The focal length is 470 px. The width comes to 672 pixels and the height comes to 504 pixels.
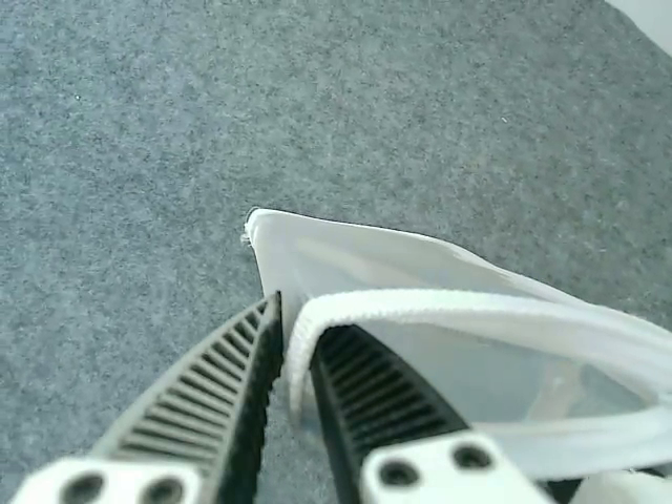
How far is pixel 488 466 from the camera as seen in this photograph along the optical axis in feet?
0.25

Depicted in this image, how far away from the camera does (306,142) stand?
1.036 ft

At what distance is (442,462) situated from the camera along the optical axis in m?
0.07

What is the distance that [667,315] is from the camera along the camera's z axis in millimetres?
320

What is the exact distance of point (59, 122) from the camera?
11.70 inches

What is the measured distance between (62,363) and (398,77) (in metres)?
0.28

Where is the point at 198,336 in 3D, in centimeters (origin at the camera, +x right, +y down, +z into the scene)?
(-7.9, 4.9, 27.9)

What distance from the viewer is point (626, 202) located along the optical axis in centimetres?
33.7

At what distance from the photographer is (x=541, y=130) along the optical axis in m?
0.34

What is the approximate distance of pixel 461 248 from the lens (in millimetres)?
310

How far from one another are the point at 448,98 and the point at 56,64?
0.26 meters

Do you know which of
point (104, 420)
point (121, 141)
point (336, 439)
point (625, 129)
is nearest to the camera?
point (336, 439)

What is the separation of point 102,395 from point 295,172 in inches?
6.81

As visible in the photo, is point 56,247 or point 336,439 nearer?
point 336,439

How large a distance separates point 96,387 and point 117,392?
12 mm

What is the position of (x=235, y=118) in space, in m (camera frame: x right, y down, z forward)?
(-0.065, -0.089, 0.313)

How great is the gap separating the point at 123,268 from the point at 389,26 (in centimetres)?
24.6

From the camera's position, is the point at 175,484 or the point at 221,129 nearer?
the point at 175,484

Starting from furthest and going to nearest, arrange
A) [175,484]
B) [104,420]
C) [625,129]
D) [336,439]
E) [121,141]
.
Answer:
1. [625,129]
2. [121,141]
3. [104,420]
4. [336,439]
5. [175,484]

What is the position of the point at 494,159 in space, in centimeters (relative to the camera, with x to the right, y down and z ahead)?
(11.1, -6.5, 33.0)

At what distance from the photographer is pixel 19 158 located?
28.9 centimetres

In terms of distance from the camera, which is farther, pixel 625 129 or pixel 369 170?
pixel 625 129

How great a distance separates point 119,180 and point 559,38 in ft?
1.09
